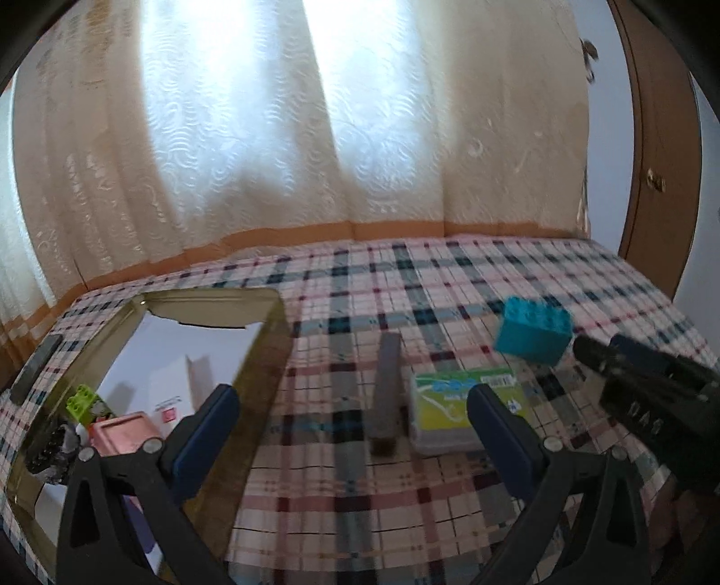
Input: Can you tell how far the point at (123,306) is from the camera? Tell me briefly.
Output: It's roughly 8.9 inches from the lens.
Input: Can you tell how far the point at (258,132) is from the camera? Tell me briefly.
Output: It's roughly 12.2 inches from the lens.
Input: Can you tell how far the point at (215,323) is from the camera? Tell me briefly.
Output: It's roughly 10.2 inches from the lens.
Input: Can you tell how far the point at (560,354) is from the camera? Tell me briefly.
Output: It's roughly 7.1 inches from the lens.
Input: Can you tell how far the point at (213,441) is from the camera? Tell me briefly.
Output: It's roughly 3.2 inches from the lens.
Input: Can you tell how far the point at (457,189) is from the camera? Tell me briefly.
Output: It's roughly 14.8 inches from the lens.
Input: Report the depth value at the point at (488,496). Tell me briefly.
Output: I'd say 4.6 inches.
